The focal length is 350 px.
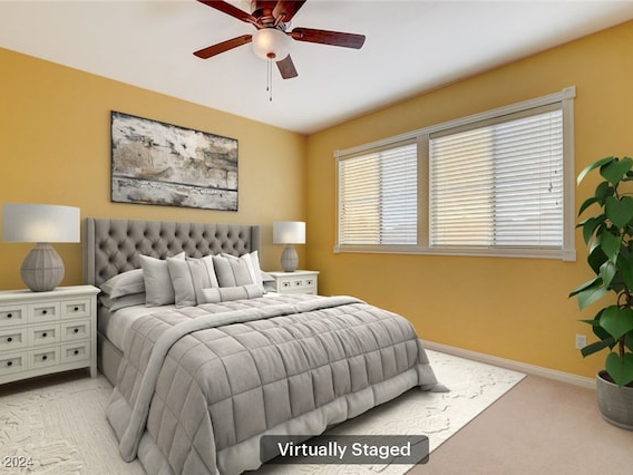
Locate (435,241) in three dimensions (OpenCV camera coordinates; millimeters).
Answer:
(1276, 42, 3747)

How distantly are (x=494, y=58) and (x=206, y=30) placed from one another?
8.05ft

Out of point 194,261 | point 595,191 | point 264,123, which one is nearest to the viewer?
point 595,191

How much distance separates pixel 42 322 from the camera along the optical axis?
2.78 meters

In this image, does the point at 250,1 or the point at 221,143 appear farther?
the point at 221,143

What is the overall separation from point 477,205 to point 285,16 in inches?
94.9

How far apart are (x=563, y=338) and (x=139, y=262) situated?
3.88 m

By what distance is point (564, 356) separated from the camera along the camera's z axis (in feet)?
9.30

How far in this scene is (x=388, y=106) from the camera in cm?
421

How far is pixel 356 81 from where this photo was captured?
3576mm

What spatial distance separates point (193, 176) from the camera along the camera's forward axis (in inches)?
161

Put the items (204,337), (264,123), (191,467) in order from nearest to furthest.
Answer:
1. (191,467)
2. (204,337)
3. (264,123)

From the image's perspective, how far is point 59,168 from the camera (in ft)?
10.8

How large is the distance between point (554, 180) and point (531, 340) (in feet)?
4.57

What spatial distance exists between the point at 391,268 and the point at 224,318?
2449mm

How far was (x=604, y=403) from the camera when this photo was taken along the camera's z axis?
2.24 meters

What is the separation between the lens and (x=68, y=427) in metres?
2.20

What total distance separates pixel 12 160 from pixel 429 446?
3.87 metres

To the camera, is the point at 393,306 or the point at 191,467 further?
the point at 393,306

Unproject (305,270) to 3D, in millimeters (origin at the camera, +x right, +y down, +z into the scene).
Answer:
(-150, 484, 5202)

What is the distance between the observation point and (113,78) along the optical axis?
356 centimetres

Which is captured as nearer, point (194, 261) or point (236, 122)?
point (194, 261)

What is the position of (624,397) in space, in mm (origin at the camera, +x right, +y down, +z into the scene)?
(1922, 997, 2143)
